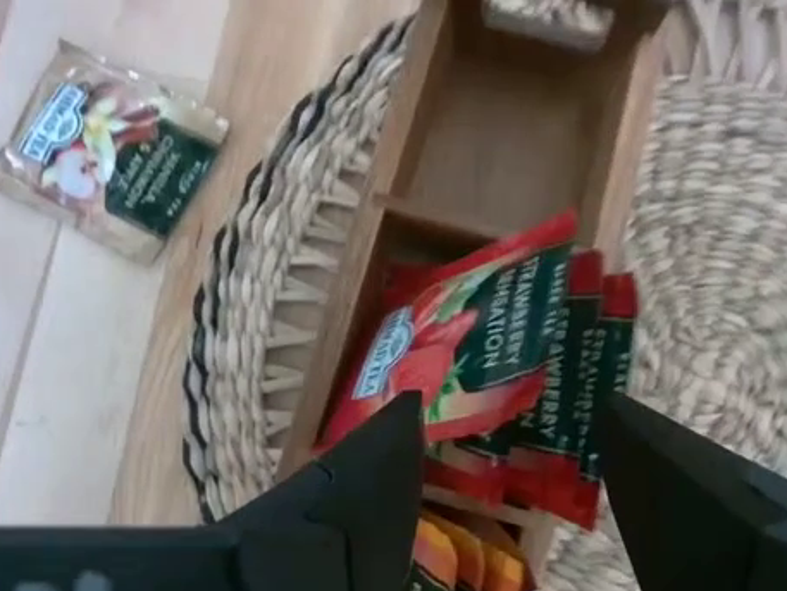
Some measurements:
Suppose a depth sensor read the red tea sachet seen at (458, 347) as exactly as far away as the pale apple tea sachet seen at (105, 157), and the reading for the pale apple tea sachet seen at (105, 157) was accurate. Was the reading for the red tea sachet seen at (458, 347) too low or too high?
too high

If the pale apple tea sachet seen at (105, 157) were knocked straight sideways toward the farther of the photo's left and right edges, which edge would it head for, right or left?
right

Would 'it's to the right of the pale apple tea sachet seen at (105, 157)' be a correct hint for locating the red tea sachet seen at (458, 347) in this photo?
yes

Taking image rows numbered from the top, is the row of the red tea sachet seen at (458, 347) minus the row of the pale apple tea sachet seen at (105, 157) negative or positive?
positive

